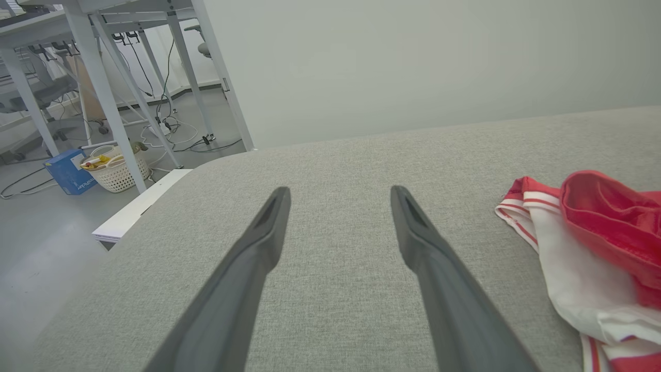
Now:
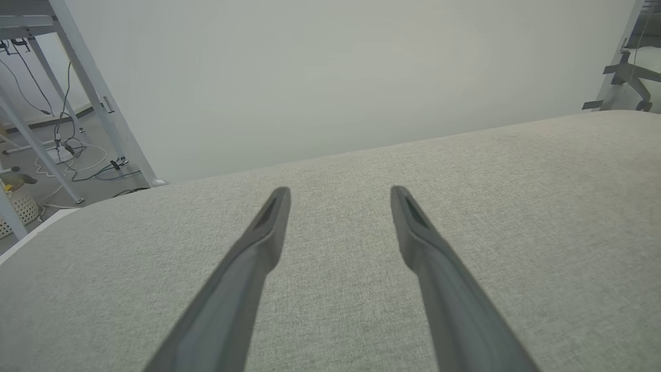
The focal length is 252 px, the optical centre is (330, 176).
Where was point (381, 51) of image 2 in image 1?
[461, 37]
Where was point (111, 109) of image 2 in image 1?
[227, 88]
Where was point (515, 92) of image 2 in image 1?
[599, 79]
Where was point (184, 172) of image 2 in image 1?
[275, 143]
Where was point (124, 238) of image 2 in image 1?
[260, 174]
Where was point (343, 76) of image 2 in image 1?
[422, 61]
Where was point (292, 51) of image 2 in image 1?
[378, 38]
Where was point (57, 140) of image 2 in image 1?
[157, 118]
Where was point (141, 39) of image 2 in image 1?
[257, 30]
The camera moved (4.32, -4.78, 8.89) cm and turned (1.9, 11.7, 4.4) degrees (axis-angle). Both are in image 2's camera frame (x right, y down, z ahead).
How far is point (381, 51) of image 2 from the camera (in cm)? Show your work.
In image 1: (461, 37)
Lens distortion: small
With the camera's turn undone = (461, 37) rotated by (-1.9, -11.7, -4.4) degrees = (390, 51)
Parallax in x = 390 - 381 = 9 px, too small to triangulate
Depth ≈ 52.2 cm
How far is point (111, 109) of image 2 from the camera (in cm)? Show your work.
In image 1: (227, 88)
Lens distortion: too large to triangulate
Depth ≈ 52.6 cm
